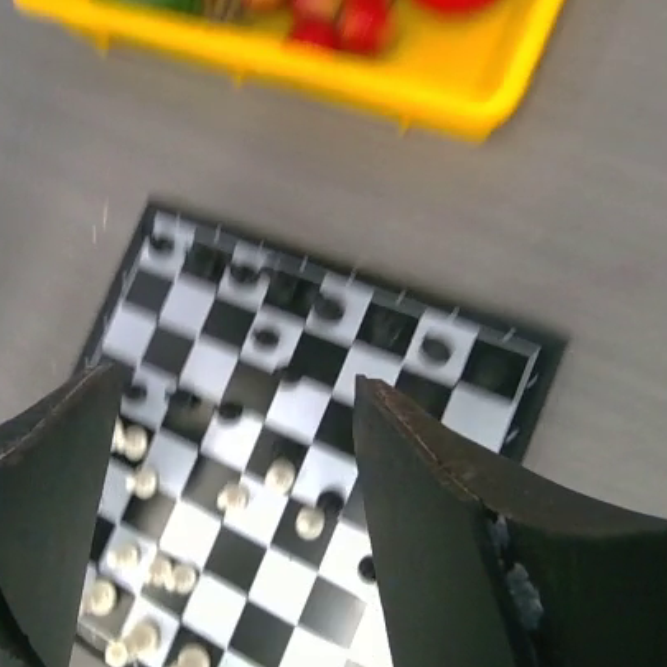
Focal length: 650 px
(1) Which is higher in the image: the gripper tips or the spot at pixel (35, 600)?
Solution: the gripper tips
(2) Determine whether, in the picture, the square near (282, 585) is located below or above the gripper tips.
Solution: below
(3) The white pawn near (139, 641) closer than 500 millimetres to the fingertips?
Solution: yes
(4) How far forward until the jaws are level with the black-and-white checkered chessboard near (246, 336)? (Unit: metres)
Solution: 0.164
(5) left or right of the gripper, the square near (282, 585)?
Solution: right
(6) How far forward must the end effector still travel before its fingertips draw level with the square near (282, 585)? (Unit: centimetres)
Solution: 3.3
